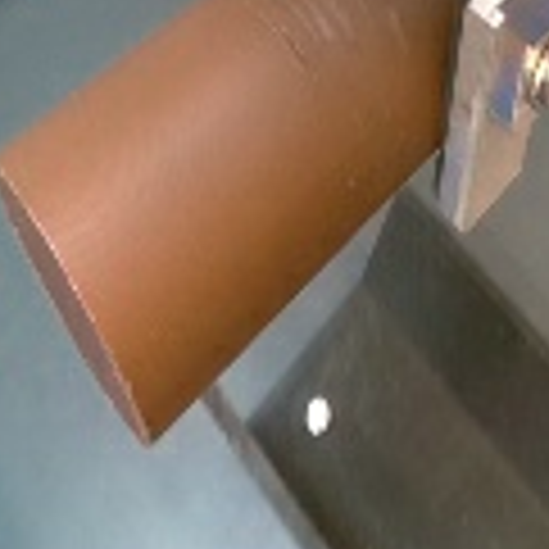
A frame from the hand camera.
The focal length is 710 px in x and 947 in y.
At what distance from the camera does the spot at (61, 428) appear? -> 32.7 centimeters.
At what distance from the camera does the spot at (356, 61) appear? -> 11.7 centimeters.
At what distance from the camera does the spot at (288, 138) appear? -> 11.2 centimeters.
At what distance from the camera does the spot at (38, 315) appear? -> 34.7 centimeters.
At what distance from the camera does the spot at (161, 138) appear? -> 10.7 centimeters.
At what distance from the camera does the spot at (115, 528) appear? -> 30.8 centimeters.
